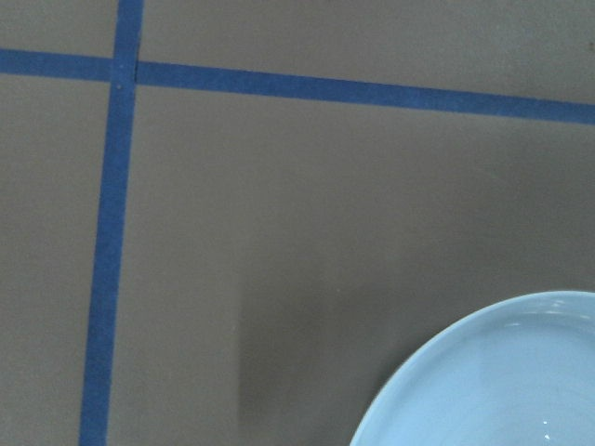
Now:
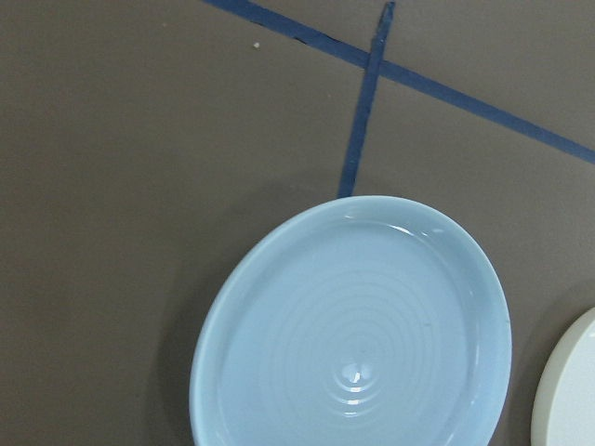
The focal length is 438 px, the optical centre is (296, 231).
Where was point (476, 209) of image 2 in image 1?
out of view
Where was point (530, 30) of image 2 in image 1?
out of view
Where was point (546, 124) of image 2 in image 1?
out of view
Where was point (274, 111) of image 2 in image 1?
out of view
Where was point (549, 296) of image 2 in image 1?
out of view
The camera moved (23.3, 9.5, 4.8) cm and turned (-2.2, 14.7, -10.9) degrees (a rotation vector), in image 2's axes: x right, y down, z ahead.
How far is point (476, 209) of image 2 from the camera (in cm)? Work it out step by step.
Match in image 1: out of view, so can't triangulate
Estimated depth ≈ 28.2 cm
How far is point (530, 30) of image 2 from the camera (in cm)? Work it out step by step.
Match in image 1: out of view, so can't triangulate
Estimated depth ≈ 29.5 cm
